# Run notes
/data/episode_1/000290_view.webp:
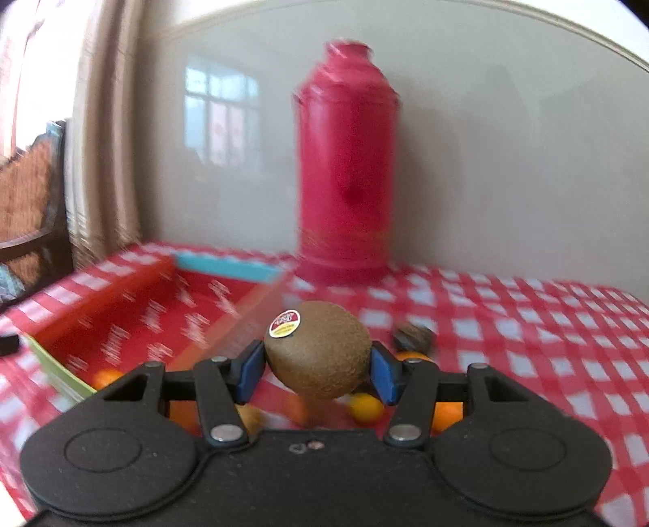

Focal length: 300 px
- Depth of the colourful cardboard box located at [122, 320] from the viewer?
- 29.9 cm
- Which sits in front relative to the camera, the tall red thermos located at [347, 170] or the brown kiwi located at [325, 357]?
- the brown kiwi
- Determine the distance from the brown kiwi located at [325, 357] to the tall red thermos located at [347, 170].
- 30.3 cm
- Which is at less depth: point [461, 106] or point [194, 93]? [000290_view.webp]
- point [461, 106]
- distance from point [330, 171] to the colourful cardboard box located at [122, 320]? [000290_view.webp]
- 32.2 cm
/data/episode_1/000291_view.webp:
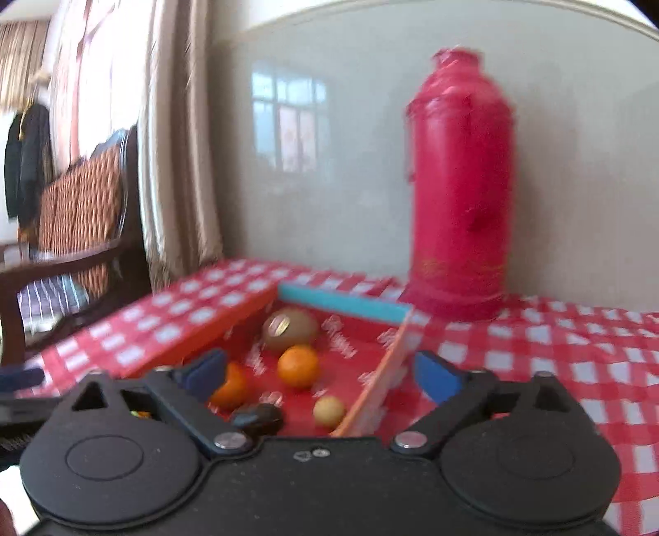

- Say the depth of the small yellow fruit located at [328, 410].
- 22.5 cm
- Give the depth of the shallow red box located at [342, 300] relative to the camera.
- 34.5 cm
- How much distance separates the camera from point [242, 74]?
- 58.7 cm
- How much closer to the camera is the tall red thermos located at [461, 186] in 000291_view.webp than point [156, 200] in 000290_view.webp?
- 35.8 cm
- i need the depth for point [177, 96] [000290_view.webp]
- 57.0 cm
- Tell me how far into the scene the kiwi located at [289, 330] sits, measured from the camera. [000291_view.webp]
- 31.2 cm
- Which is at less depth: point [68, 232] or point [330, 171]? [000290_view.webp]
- point [330, 171]
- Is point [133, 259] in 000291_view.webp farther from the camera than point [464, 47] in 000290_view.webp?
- yes
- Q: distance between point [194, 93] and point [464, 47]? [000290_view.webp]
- 57.4 cm
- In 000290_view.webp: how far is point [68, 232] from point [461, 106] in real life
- 98.7 cm
